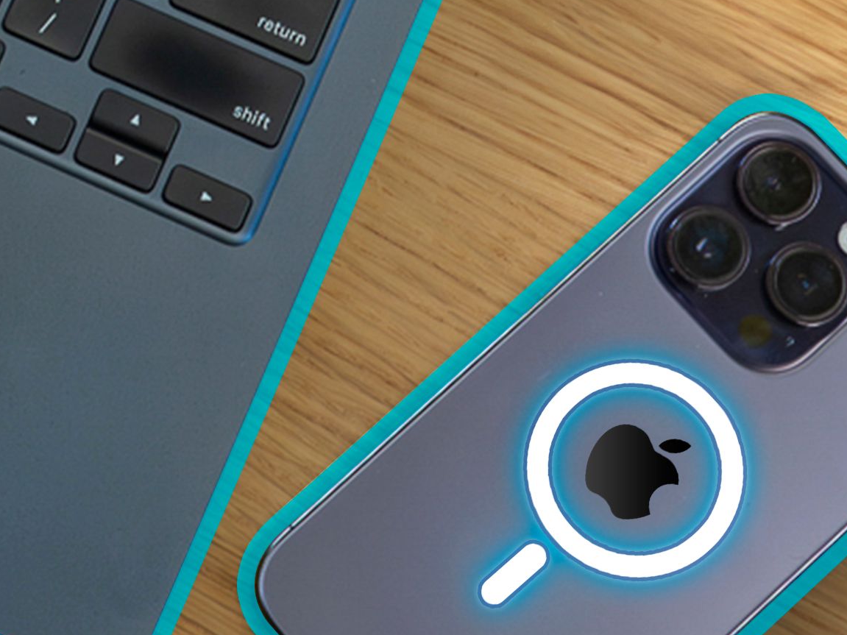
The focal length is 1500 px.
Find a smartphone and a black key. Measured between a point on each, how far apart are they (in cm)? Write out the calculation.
Smartphone: pixel (628, 474), depth ≈ 29.5 cm
Black key: pixel (197, 72), depth ≈ 28.4 cm
Difference across the image ≈ 11.2 cm
Depth difference = 29.5 − 28.4 = 1.1 cm
Straight-line distance = √(difference across the image² + depth difference²) = √(11.2² + 1.1²) = 11.3 cm
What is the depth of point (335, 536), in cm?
29.3
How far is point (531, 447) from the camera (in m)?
0.29
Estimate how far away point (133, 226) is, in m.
0.29
